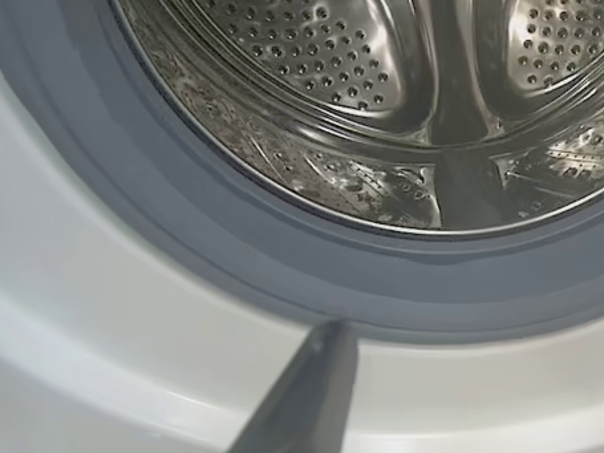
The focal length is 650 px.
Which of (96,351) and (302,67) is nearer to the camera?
(96,351)

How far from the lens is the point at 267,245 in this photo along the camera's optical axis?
1.027 ft

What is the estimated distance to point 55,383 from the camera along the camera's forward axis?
329 millimetres

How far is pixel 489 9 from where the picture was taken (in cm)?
56.5

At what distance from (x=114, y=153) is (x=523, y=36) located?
42.3 centimetres

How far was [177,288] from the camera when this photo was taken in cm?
31.6

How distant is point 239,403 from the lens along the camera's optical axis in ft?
1.156

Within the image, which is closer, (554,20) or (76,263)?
(76,263)

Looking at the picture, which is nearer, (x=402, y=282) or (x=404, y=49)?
(x=402, y=282)

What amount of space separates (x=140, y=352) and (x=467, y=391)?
162mm

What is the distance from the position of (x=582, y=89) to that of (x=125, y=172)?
46.1 centimetres

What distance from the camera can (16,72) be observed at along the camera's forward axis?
0.263m

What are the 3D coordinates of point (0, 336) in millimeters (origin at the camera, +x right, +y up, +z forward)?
(-123, -48, 320)

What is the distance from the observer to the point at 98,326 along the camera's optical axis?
1.079 feet

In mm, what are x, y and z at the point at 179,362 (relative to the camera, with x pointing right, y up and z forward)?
(-56, -65, 339)

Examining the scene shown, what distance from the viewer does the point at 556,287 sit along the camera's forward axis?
303 mm

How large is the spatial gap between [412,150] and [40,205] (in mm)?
411
